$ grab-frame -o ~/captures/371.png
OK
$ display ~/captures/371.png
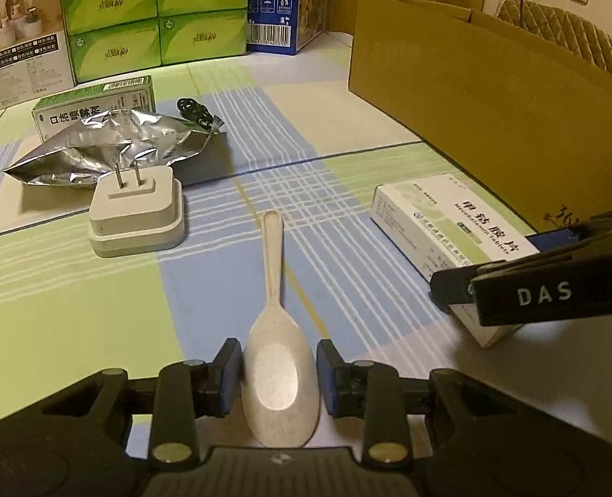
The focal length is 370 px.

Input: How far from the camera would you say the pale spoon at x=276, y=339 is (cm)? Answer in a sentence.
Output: The depth is 15.9 centimeters.
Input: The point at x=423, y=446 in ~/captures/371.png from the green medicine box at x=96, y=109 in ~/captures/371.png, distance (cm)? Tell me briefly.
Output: Looks like 34.6 centimeters.
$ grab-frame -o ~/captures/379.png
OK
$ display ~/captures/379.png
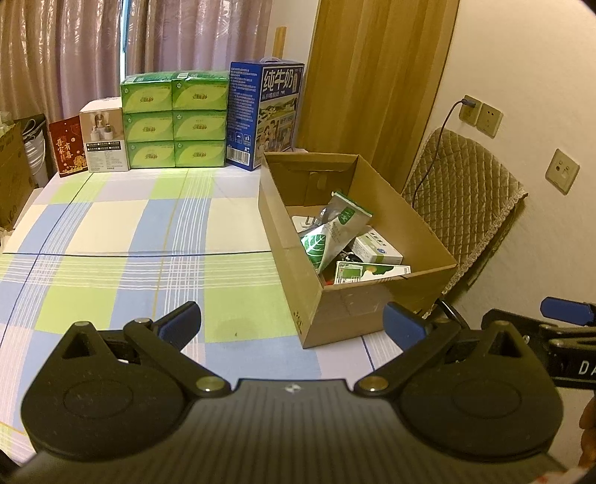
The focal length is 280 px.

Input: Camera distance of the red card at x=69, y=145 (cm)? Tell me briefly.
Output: About 53.8 centimeters from the camera.
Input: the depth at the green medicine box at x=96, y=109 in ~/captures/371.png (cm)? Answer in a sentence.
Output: It's 27.5 centimeters away.
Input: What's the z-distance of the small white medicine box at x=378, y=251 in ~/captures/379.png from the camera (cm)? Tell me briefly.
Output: About 45.5 centimeters.
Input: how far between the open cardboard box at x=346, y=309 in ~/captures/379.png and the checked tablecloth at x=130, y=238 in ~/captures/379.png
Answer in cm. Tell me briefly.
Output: Straight line: 41.3 centimeters.
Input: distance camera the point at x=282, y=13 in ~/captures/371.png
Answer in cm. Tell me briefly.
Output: Roughly 48.6 centimeters.
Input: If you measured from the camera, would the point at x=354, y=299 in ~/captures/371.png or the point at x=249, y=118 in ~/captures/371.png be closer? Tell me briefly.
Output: The point at x=354, y=299 in ~/captures/371.png.
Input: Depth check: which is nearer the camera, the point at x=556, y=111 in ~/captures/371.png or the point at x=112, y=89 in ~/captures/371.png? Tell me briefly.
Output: Looks like the point at x=556, y=111 in ~/captures/371.png.
